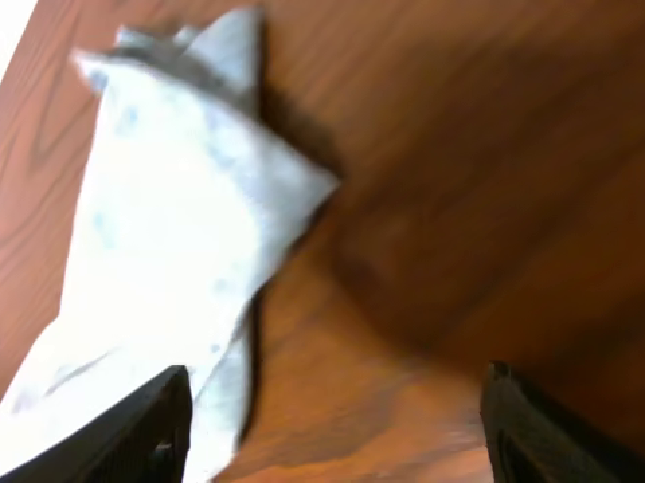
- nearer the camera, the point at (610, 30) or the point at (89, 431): The point at (89, 431).
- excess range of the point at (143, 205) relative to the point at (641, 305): 3.8 inches.
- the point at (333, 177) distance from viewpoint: 5.2 inches.
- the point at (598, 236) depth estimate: 3.5 inches.
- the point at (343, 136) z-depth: 5.2 inches.
